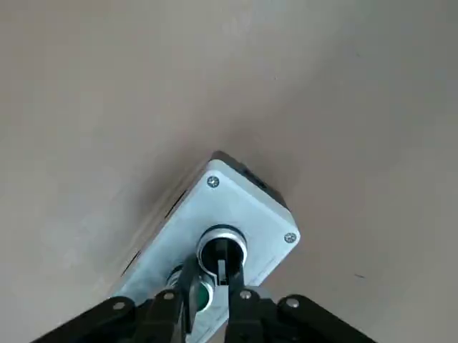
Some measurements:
How long is a straight line from the fingertips to the green button at pixel (203, 294) (millimetres)? A rough figure will do. Spell it out.
=> Eighteen millimetres.
How long is a straight line from the fingertips to the dark button at pixel (222, 241) (millimetres)? A rough figure will do. Spell it out.
=> Sixteen millimetres.
